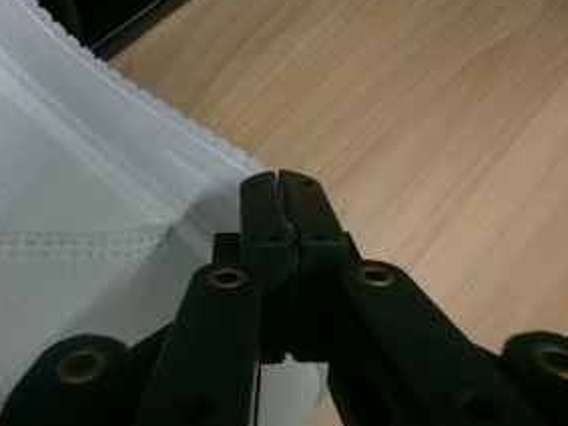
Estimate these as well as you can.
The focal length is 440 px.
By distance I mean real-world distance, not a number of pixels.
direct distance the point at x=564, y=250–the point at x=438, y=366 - 9 in
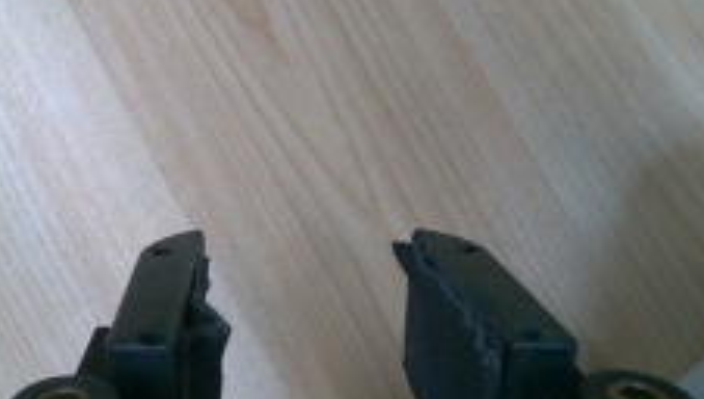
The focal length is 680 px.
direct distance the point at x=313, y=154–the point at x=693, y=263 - 3 in
